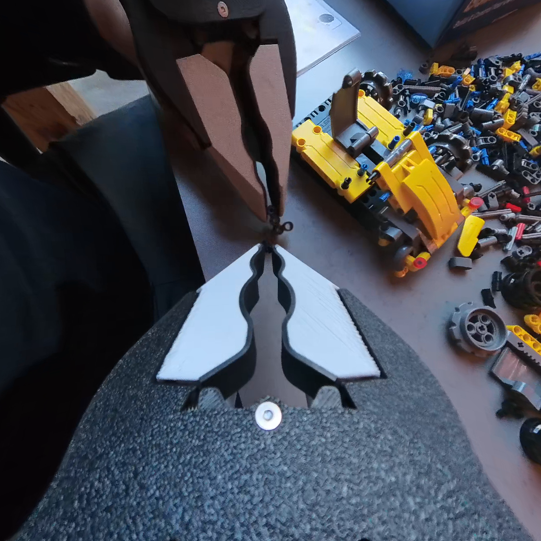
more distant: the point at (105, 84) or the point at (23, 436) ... The point at (105, 84).
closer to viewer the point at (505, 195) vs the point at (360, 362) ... The point at (360, 362).
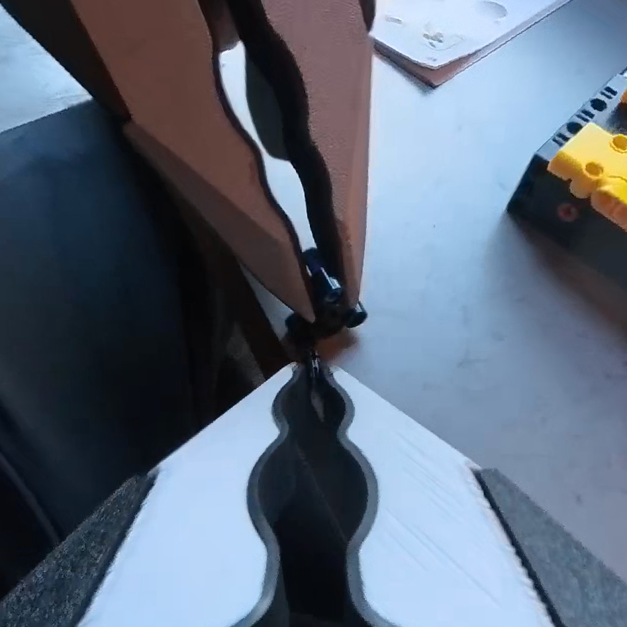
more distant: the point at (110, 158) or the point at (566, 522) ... The point at (110, 158).
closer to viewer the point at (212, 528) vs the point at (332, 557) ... The point at (212, 528).
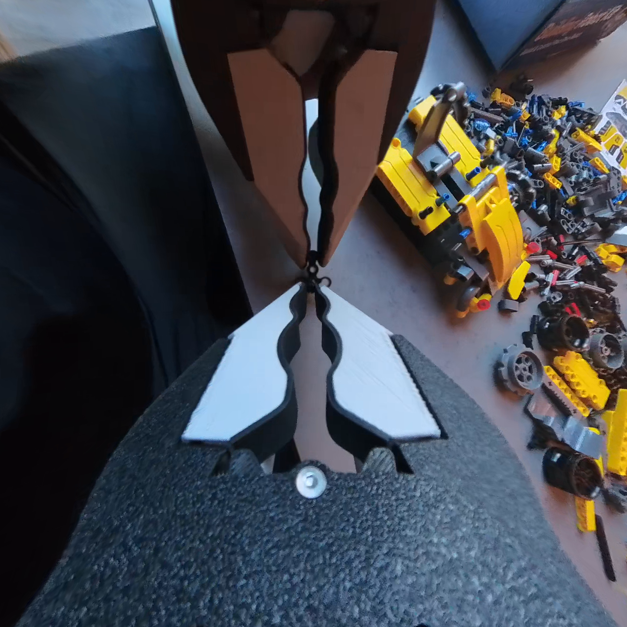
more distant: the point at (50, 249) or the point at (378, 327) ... The point at (50, 249).
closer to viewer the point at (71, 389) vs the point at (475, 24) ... The point at (71, 389).
